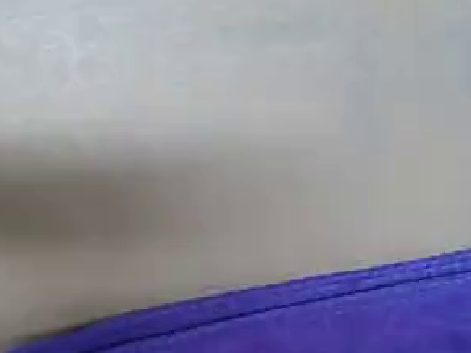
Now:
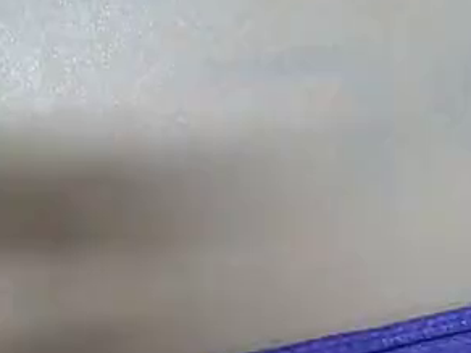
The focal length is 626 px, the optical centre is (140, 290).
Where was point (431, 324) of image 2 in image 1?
[413, 268]
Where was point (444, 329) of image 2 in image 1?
[426, 272]
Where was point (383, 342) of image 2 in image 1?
[370, 281]
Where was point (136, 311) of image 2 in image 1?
[152, 246]
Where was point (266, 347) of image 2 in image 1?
[266, 282]
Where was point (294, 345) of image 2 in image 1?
[290, 282]
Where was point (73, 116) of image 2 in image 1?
[101, 70]
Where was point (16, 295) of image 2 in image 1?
[48, 228]
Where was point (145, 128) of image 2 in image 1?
[164, 82]
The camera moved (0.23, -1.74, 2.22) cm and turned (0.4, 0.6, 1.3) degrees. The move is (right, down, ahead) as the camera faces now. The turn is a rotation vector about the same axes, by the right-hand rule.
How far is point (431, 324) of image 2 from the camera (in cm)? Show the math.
In image 1: (413, 268)
Lens distortion: small
Corrected for the turn = (413, 268) rotated by (-0.4, -0.6, -1.3) degrees = (405, 266)
Disparity in y = 266 - 324 = -58 px
Pixels from centre = 266 - 290 = -24 px
Depth = (focal length × move down - pixels from centre × move ahead) / disparity = (626 × (-1.74) - (-24) × 2.22) / (-58) = (-1089.24 - (-53.28)) / (-58) = -1035.96 / (-58) = 17.9 cm
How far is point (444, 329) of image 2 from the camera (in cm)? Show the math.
In image 1: (426, 272)
Lens distortion: small
Corrected for the turn = (426, 272) rotated by (-0.4, -0.6, -1.3) degrees = (418, 270)
Disparity in y = 270 - 329 = -59 px
Pixels from centre = 270 - 290 = -20 px
Depth = (focal length × move down - pixels from centre × move ahead) / disparity = (626 × (-1.74) - (-20) × 2.22) / (-59) = (-1089.24 - (-44.4)) / (-59) = -1044.84 / (-59) = 17.7 cm
